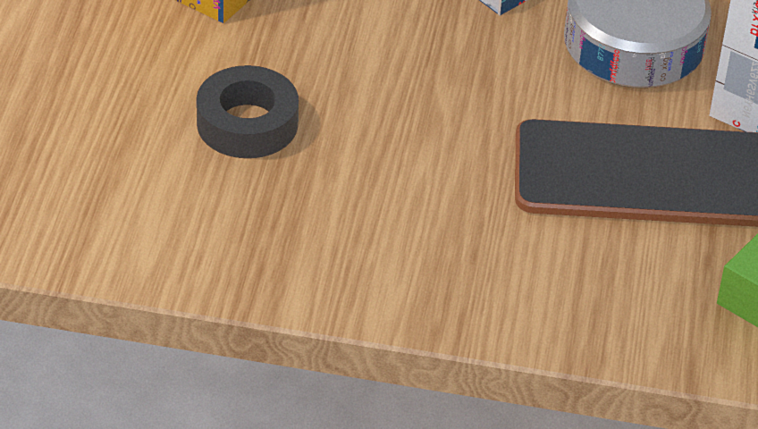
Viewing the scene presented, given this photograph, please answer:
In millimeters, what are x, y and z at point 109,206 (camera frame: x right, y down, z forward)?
(-150, -4, 1350)

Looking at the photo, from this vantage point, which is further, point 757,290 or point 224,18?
point 224,18

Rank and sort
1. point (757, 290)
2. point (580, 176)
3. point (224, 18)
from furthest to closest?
point (224, 18)
point (580, 176)
point (757, 290)

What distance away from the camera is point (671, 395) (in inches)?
50.01

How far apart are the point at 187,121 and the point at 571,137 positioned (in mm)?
221

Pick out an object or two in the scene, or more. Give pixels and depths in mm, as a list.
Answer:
- can [637, 39]: 1416 mm

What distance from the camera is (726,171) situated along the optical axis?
1.38 metres

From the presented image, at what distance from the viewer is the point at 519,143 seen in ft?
4.55

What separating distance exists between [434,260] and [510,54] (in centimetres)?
18.1

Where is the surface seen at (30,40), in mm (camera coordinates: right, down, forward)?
(-207, -103, 1446)

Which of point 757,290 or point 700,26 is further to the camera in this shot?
point 700,26

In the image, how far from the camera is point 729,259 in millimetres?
1340

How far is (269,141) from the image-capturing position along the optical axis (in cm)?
137.7

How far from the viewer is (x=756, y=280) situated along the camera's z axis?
1.29m

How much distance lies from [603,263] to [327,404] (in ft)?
3.57

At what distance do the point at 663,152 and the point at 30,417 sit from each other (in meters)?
1.13

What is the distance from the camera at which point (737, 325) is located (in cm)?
130.5

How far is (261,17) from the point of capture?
1470 mm
